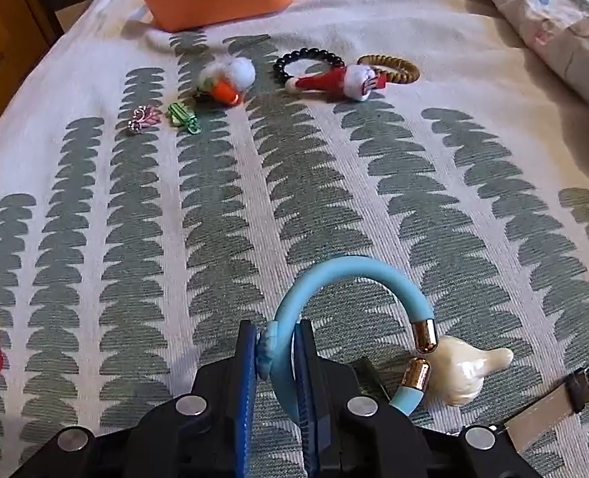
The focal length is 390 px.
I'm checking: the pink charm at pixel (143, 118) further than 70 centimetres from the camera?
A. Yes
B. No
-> B
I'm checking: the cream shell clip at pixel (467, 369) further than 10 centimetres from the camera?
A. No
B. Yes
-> B
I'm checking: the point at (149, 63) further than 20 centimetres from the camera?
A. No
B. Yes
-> B
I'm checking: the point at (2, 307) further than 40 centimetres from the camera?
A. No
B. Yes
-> A
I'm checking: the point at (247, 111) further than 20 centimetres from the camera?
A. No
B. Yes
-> B
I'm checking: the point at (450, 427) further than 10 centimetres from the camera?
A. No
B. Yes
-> B
